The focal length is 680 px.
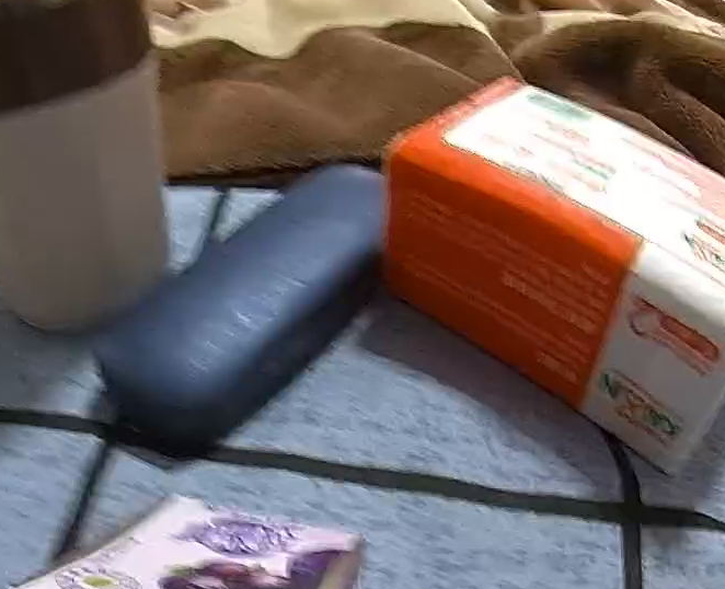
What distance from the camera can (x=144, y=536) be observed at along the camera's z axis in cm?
11.0

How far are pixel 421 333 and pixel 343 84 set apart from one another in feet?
1.02

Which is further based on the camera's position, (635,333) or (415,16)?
(415,16)

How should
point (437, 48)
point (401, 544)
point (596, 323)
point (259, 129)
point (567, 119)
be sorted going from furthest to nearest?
point (437, 48)
point (259, 129)
point (567, 119)
point (596, 323)
point (401, 544)

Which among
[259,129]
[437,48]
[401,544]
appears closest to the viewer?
[401,544]

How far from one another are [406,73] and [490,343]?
30.4 centimetres

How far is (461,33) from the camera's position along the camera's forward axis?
56.5cm

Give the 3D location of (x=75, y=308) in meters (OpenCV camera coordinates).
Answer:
(-0.105, 0.003, 0.234)

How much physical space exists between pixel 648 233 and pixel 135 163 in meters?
0.17

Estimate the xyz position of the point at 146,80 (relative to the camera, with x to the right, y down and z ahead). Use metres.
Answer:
(-0.068, -0.075, 0.213)

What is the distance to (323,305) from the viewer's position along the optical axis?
23.1 cm

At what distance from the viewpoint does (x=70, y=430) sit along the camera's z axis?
0.20 m

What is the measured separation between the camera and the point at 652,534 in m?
0.18

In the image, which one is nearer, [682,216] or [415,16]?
[682,216]

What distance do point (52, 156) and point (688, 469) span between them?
0.752 ft

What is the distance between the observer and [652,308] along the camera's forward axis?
18.0 centimetres

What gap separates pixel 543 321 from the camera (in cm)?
21.2

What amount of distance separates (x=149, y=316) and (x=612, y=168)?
0.16 metres

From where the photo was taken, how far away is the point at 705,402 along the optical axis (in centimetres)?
18.0

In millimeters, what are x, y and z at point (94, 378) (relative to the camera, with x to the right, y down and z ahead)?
(-91, 27, 218)

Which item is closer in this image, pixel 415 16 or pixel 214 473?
pixel 214 473

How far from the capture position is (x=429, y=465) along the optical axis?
0.649ft

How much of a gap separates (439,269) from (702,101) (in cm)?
42.0
